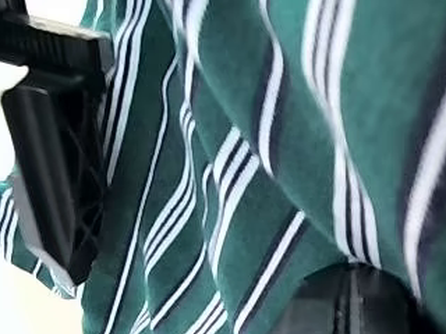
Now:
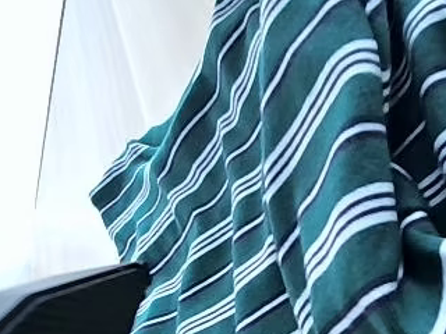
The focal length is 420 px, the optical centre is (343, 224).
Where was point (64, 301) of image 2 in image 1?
on the gripper
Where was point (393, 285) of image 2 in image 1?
moved
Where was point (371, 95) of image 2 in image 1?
moved
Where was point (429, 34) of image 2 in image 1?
moved
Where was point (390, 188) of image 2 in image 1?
moved
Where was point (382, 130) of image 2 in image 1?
moved
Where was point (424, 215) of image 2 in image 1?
moved
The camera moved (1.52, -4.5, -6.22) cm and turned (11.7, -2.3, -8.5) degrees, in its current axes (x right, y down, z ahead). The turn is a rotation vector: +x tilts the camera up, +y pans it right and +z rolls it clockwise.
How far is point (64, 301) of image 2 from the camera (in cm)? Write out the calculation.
In image 1: it moves with the camera, so can't triangulate
Depth by eye ≈ 6.8 cm
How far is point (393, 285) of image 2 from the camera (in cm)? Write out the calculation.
In image 1: it moved, so can't triangulate
Depth by eye ≈ 8.1 cm
